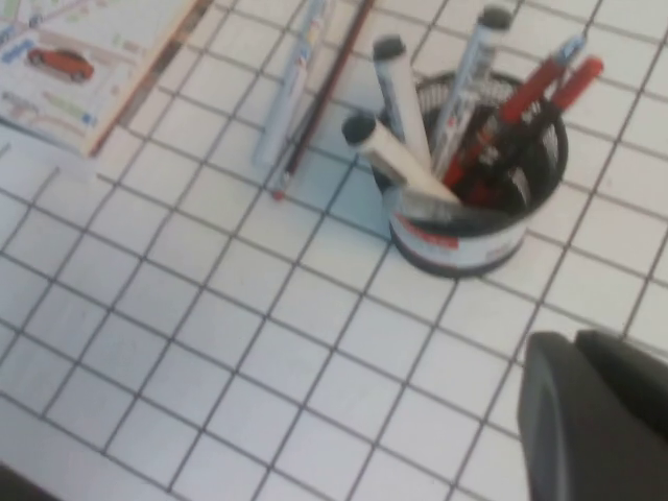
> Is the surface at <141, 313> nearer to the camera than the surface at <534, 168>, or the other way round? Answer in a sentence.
Looking at the surface at <534, 168> and the surface at <141, 313>, what sits nearer the lens is the surface at <534, 168>.
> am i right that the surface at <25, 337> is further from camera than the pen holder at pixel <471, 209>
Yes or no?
yes
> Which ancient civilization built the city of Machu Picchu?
The Inca civilization
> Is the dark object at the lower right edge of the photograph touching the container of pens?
No, the dark object is apart from the container, with bare white surface visible between them.
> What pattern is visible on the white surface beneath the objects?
A grid of dark lines
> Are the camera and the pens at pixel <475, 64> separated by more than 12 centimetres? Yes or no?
yes
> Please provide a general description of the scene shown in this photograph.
A dark, round holder containing several pens and markers stands on a white surface with a grid of dark lines. Two more slender writing implements lie beside it, and a printed item with a picture of an orange-red car is at the upper left. A dark object, which may be part of a gripper, intrudes at the lower right.
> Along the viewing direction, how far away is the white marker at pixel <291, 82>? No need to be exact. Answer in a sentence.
The white marker at pixel <291, 82> has a depth from the camera of 44 centimetres.
